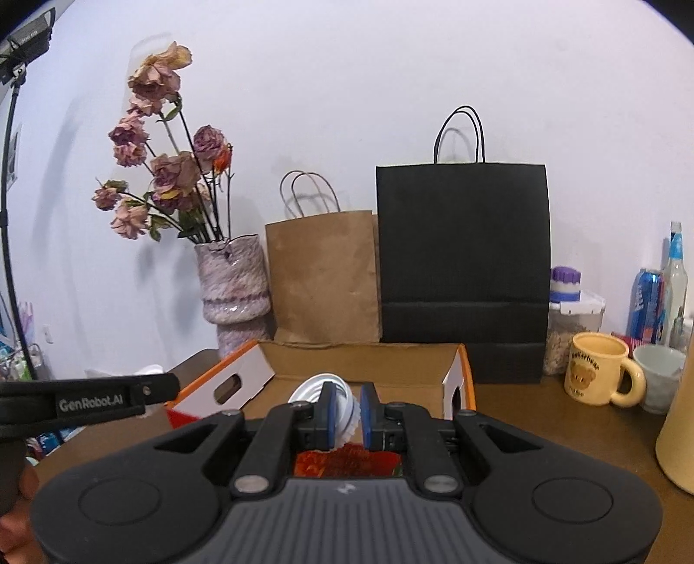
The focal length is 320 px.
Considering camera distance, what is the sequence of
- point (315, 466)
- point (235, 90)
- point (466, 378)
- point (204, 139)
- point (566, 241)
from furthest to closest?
point (235, 90), point (566, 241), point (204, 139), point (466, 378), point (315, 466)

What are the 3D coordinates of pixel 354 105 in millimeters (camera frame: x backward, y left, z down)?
(-495, -11, -376)

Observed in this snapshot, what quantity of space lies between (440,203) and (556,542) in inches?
17.25

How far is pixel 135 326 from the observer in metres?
0.798

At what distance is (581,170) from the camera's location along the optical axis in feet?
1.392

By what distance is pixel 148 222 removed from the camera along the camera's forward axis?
486 millimetres

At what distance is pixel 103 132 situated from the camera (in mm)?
653

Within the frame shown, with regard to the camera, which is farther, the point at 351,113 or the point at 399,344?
the point at 351,113

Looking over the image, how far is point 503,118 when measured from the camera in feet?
1.437

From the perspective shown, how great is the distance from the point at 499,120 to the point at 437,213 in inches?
9.44

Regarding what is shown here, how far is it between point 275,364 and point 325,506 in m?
0.492

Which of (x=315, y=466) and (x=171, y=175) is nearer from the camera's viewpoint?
(x=315, y=466)

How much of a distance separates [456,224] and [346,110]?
0.300 metres

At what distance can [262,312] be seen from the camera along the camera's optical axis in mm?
570

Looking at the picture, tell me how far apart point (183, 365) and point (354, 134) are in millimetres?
563

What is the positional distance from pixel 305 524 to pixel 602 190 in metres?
0.657

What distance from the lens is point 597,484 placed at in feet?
0.145

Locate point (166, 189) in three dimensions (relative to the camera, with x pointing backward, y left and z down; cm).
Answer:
(-40.5, 27.5, -18.7)

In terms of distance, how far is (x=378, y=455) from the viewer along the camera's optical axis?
25.1 centimetres

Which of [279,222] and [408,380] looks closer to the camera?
[408,380]

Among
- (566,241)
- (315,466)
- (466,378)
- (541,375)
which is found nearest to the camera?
(315,466)

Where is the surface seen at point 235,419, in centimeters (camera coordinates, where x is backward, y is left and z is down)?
(-8.5, 3.2, 3.0)

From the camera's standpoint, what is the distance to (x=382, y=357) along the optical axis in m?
0.471
